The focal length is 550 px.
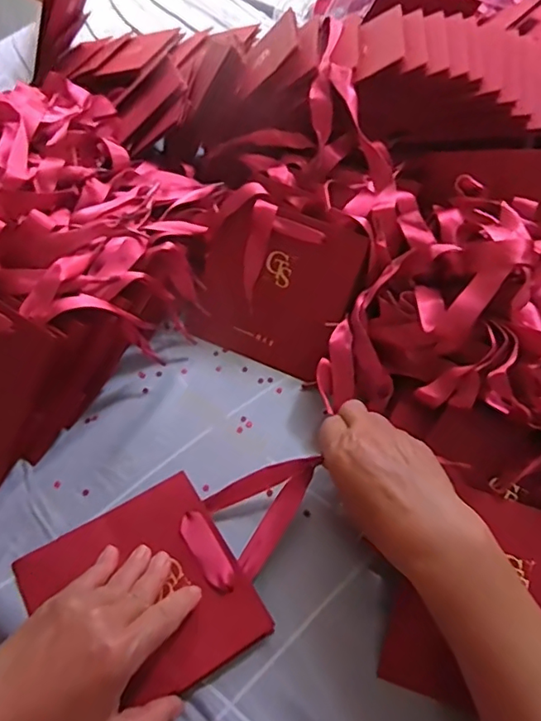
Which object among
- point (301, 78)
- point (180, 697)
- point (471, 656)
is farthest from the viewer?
point (301, 78)

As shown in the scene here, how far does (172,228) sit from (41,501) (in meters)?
0.262

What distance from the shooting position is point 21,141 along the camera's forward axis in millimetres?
542

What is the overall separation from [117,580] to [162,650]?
5.5 centimetres

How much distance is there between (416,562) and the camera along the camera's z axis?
31.9cm

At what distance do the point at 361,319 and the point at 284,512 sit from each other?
173 millimetres

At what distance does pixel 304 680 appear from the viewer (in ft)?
1.196

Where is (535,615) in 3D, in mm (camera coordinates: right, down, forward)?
(146, 141, 300)

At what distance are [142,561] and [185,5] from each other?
1002mm

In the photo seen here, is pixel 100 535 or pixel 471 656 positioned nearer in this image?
pixel 471 656

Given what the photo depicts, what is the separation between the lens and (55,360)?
0.413 metres

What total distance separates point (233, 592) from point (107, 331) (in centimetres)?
22.1

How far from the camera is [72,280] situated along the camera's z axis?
17.32 inches

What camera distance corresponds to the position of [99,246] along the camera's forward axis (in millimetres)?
482

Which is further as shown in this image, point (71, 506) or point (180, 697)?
point (71, 506)

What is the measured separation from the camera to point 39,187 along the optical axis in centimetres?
52.7

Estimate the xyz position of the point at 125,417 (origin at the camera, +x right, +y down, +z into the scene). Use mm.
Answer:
(-126, 49, 472)

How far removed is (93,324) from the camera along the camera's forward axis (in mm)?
426

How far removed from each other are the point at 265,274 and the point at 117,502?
23.4 cm

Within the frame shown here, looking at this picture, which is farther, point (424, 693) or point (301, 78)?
point (301, 78)

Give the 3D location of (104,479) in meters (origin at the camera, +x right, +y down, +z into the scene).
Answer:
(-0.134, 0.096, 0.440)

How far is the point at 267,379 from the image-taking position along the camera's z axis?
19.78 inches

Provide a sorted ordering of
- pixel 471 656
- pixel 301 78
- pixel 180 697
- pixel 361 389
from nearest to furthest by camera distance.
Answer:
1. pixel 471 656
2. pixel 180 697
3. pixel 361 389
4. pixel 301 78
